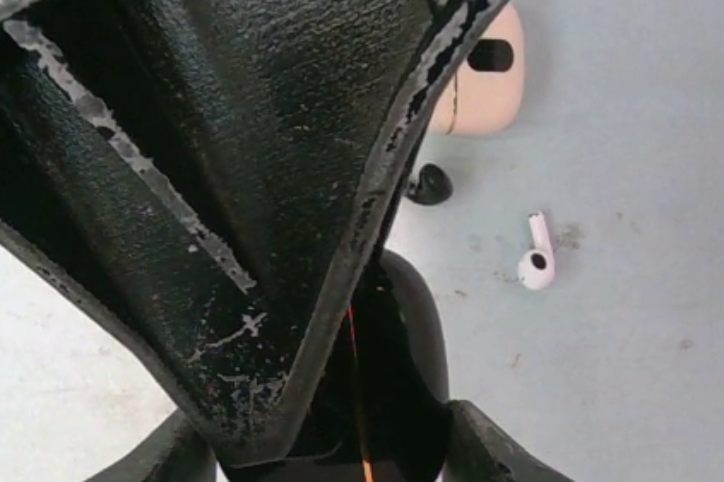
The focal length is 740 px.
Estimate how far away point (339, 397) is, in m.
0.126
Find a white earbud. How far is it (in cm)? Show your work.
Location: (536, 265)
Edge pixels: (536, 212), (536, 289)
Apparent span = 289 - 212 = 77 px
Real span ~ 3.2 cm
Depth = focal length * real span / apparent span = 740 * 3.2 / 77 = 30.8 cm
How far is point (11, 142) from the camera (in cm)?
9.0
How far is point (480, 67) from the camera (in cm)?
27.3
